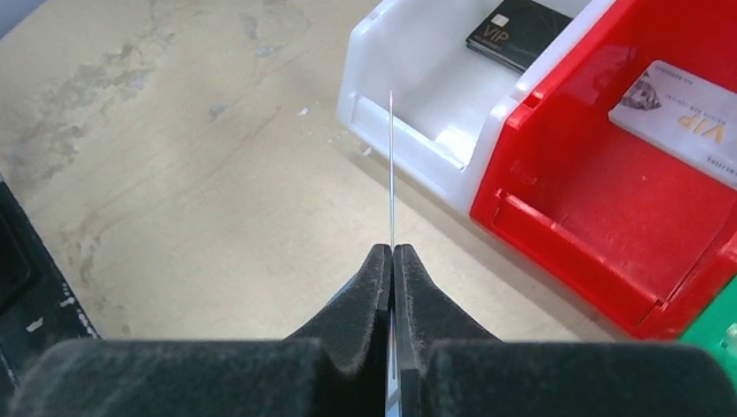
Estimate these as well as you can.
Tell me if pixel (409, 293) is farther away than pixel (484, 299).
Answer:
nope
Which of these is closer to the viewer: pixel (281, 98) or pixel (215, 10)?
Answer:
pixel (281, 98)
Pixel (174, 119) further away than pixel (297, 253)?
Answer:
yep
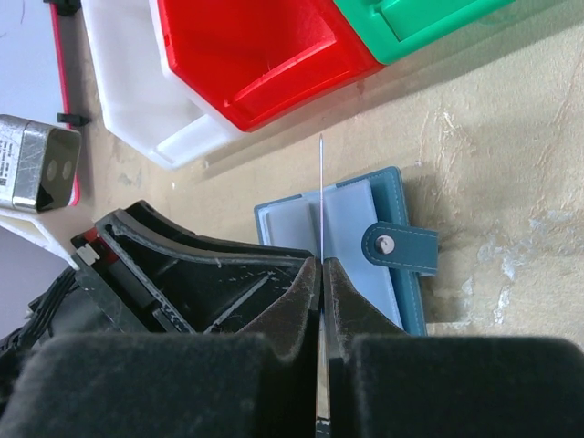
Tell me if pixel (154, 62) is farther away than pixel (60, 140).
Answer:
yep
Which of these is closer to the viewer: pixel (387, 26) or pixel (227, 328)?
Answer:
pixel (387, 26)
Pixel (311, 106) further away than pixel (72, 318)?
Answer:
yep
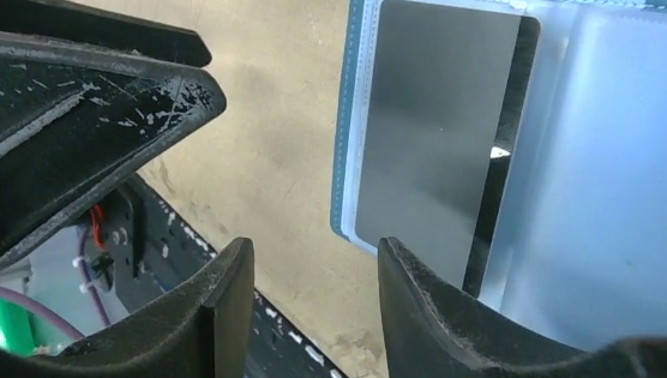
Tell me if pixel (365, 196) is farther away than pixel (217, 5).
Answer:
nope
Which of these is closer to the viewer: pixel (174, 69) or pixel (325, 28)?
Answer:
pixel (174, 69)
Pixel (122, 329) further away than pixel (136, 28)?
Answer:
nope
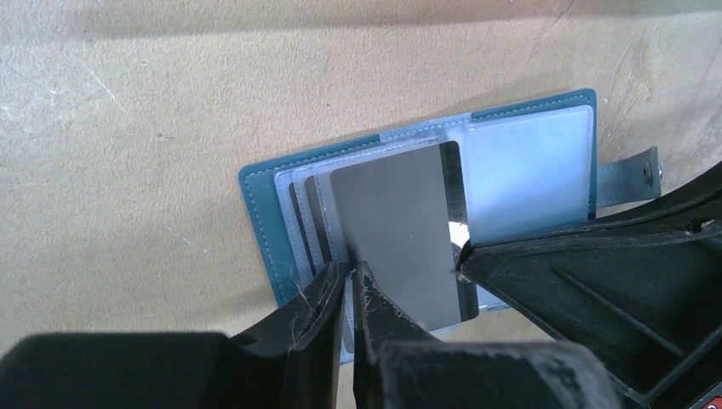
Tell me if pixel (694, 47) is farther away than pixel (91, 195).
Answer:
yep
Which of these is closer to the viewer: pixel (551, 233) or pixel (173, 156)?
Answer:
pixel (173, 156)
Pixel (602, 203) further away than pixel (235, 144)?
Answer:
yep
